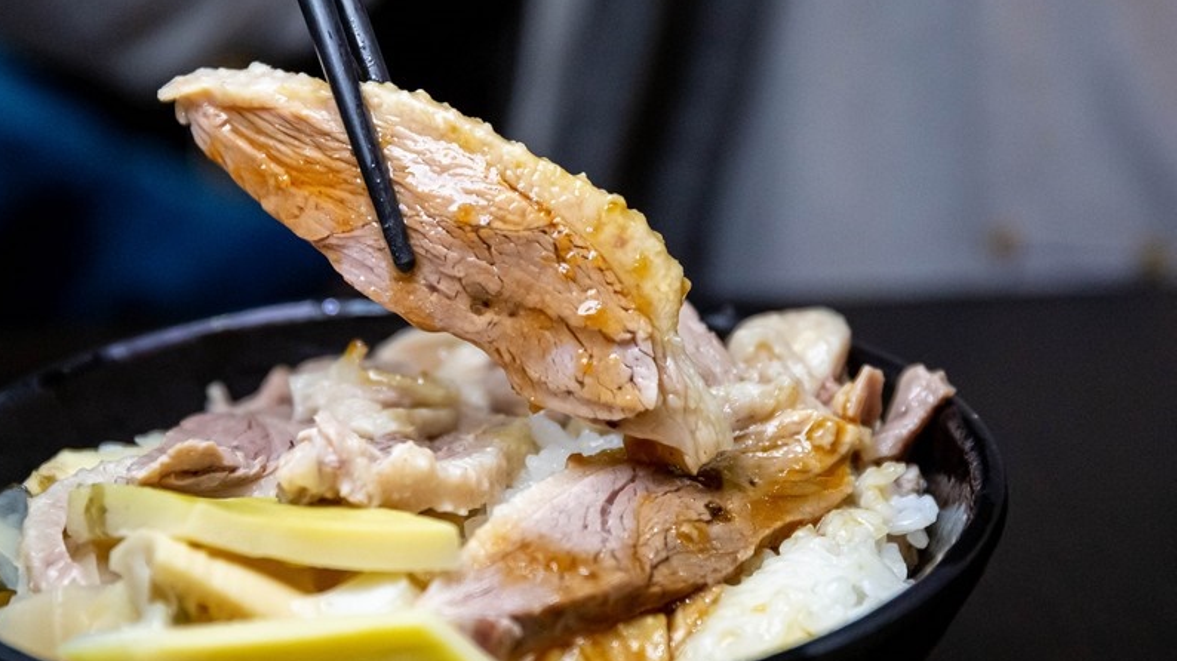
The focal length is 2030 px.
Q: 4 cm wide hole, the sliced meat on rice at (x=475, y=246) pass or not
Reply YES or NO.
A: YES.
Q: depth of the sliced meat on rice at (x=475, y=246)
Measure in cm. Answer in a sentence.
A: The sliced meat on rice at (x=475, y=246) lies at roughly 28.4 cm from the camera.
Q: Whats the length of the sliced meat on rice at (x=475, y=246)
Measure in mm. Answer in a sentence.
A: From one end to the other, the sliced meat on rice at (x=475, y=246) is roughly 91 mm.
